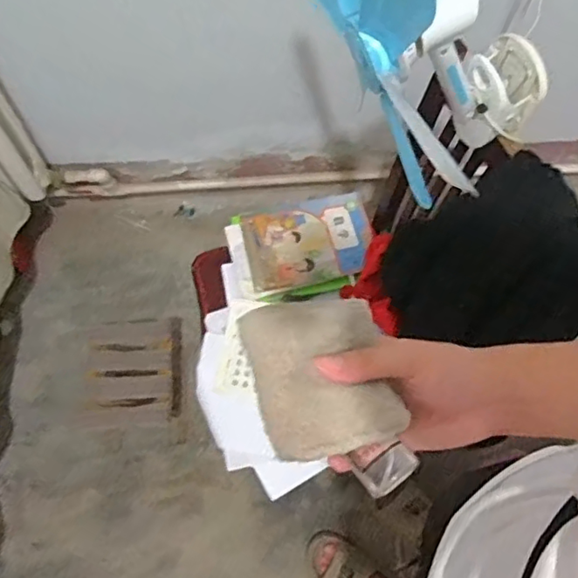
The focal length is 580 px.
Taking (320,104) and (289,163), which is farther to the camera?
(289,163)

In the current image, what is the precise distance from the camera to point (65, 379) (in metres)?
1.467

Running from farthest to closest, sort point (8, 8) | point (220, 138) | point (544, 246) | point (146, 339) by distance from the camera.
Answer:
point (220, 138) → point (146, 339) → point (8, 8) → point (544, 246)

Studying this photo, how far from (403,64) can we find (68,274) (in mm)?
1211

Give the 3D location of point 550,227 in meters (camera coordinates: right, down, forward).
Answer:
(0.326, -0.077, 0.724)

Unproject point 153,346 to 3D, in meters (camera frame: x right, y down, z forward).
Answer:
(-0.308, 0.130, 1.318)

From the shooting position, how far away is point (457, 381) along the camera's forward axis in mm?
383

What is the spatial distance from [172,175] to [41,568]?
0.984 m

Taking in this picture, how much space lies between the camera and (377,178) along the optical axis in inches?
63.29

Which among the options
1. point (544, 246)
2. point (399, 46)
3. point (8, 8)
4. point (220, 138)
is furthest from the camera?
point (220, 138)

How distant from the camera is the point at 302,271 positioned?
1.137 m

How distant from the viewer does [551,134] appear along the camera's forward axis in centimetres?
160.3

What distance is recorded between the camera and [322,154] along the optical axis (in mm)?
1540

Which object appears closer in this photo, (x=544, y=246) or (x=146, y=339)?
(x=544, y=246)

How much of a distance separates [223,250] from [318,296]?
0.222 meters

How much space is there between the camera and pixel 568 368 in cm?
39.0

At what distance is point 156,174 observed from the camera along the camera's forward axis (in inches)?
59.80

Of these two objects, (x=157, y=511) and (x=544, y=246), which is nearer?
(x=544, y=246)

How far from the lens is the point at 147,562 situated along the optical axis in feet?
4.370

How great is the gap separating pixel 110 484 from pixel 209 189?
796 mm

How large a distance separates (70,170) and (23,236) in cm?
25.4

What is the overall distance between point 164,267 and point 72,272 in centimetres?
24.2

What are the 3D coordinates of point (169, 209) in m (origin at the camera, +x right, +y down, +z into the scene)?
(-0.338, -0.226, 1.646)
